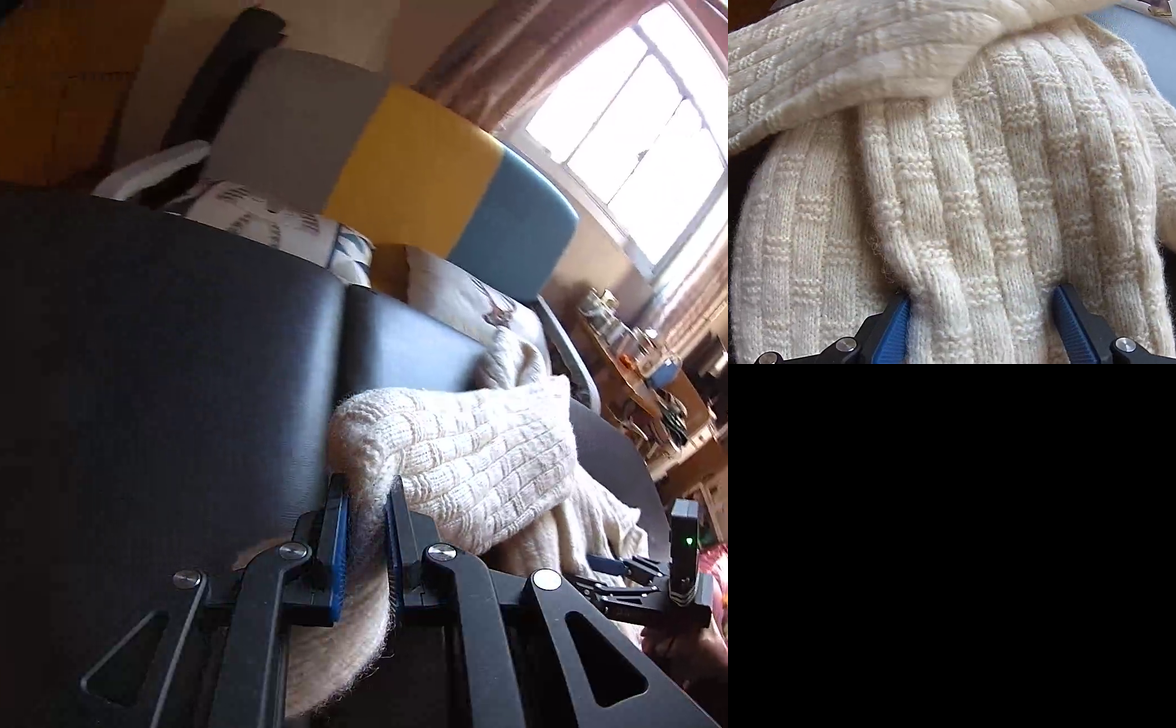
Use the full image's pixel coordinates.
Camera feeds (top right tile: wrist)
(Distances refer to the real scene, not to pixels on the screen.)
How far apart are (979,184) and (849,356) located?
8.4 centimetres

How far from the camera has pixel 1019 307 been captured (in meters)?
0.11

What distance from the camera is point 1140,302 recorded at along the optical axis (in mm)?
95

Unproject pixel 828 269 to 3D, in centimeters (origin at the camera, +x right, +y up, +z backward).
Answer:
(-5.7, -3.8, -11.5)

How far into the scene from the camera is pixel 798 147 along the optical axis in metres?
0.13

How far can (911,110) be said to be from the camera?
0.13 m

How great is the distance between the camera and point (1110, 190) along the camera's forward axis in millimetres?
108

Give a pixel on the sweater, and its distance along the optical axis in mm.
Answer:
[998,186], 121 mm

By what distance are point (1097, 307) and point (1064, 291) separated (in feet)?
0.07

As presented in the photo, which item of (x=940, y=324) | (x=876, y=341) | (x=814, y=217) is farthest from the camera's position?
(x=814, y=217)

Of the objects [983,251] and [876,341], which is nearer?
[876,341]

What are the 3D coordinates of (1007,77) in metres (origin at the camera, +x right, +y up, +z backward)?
(0.025, 0.051, -0.127)

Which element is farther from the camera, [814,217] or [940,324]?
[814,217]

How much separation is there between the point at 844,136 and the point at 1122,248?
138mm

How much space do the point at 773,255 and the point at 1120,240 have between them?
157 mm

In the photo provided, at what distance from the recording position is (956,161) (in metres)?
0.12

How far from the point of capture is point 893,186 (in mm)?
115

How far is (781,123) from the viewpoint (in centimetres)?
12.7
